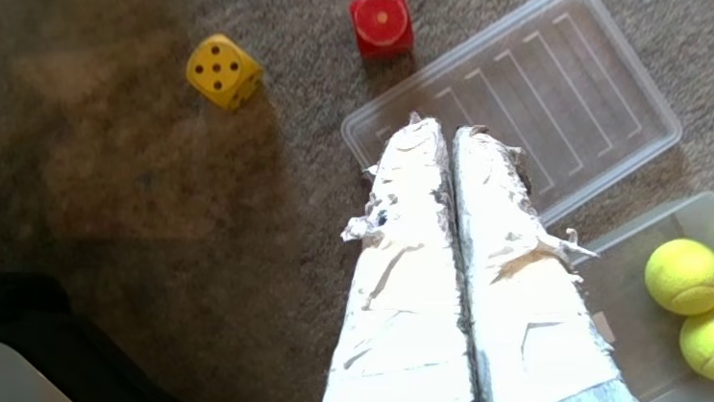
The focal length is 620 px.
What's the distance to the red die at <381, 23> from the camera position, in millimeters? 540 mm
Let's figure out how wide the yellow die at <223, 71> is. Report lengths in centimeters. 6.3 cm
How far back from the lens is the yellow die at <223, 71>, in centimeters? 53.8 cm
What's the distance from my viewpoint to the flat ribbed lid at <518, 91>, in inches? 22.9 in
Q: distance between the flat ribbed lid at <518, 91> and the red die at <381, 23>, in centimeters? 14.3 cm
